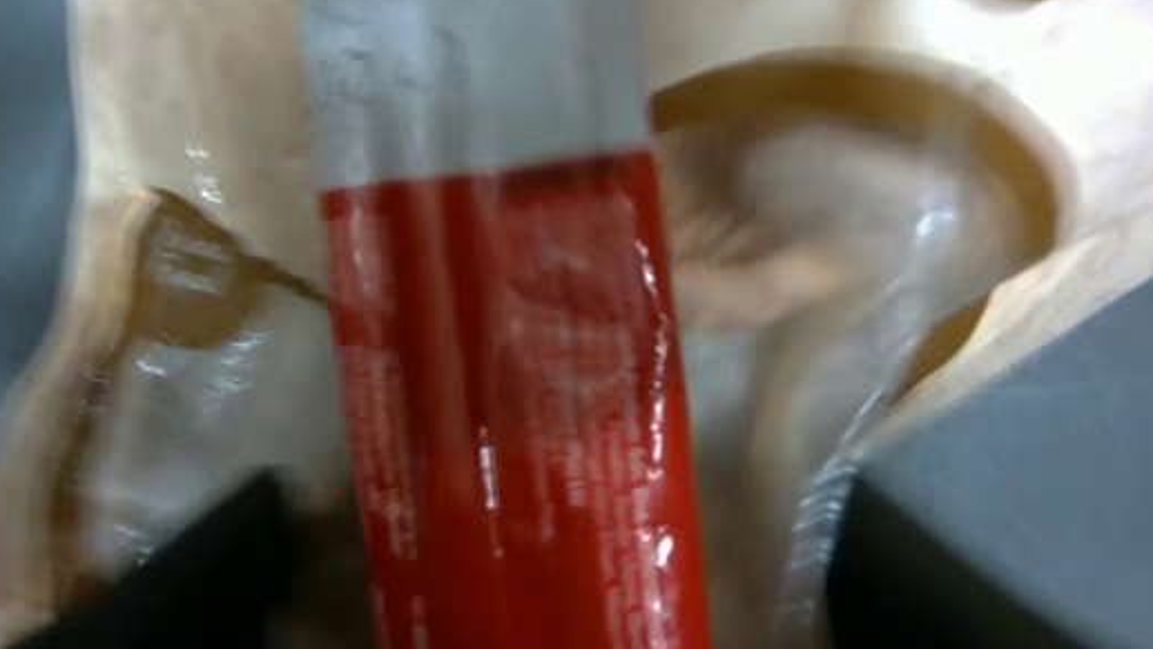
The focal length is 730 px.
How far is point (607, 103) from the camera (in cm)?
6.7
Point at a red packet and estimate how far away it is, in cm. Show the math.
Position in the image: (498, 293)
Endpoints: (330, 267), (663, 232)
Span in the image = sqrt((663 - 330)^2 + (267 - 232)^2) = 335 px
Actual span: about 3.2 cm
Distance from the camera = focal length * actual span / span in the image = 730 * 3.2 / 335 = 7.0 cm
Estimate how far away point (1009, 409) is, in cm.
9.6
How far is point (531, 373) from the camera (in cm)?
6.6
